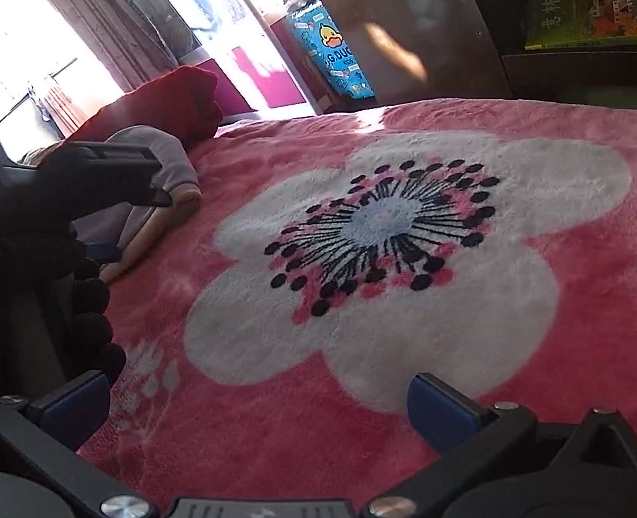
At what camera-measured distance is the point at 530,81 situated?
26.44 inches

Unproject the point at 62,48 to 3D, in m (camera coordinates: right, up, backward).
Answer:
(-1.815, 1.564, -2.682)

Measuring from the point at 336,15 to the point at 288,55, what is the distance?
1.877 feet

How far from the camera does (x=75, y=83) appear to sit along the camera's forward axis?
2.828 meters

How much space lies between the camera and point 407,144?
28.0cm

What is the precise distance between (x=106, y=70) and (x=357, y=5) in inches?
56.18

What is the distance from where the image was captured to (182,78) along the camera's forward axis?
1.686 feet

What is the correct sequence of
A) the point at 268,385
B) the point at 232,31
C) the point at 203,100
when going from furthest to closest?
1. the point at 232,31
2. the point at 203,100
3. the point at 268,385

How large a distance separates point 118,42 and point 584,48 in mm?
1876

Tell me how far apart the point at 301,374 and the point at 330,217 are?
101mm

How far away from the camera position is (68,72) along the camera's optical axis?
2778 mm

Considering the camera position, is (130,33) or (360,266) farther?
(130,33)

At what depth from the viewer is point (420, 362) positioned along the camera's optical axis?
0.152 meters

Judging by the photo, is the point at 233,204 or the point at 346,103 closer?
the point at 233,204

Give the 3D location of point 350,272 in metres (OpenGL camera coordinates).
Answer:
(0.014, -0.006, -0.205)

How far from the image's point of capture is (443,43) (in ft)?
2.472

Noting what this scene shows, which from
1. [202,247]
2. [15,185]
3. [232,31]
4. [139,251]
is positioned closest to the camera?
[15,185]

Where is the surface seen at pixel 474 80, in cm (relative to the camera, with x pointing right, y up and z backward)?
(29.5, 32.5, -76.3)

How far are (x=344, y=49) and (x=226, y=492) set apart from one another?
136.2cm

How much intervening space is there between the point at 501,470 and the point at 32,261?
0.522 ft

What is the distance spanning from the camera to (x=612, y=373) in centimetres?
11.0

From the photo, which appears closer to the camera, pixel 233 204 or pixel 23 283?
pixel 23 283

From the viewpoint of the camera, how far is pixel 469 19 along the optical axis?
66.6 centimetres
